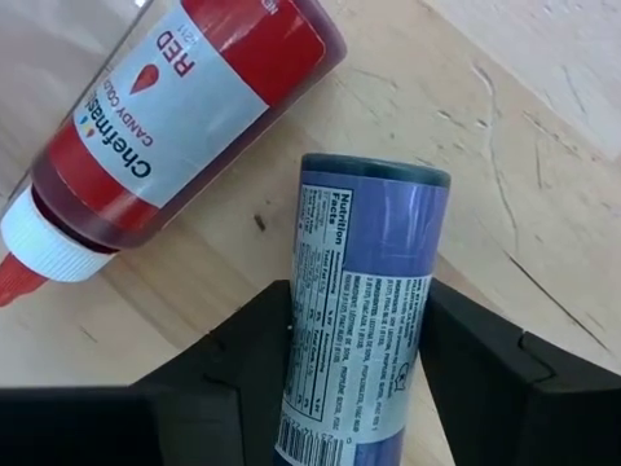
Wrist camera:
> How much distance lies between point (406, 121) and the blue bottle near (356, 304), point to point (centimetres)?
Around 5.4 centimetres.
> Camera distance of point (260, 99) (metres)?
Point (260, 99) sits about 0.092 metres away.
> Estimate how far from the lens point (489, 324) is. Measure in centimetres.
Maybe 7.8 centimetres.
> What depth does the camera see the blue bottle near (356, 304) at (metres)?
Around 0.086 metres.
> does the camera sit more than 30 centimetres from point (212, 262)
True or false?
False
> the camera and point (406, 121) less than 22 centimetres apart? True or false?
True
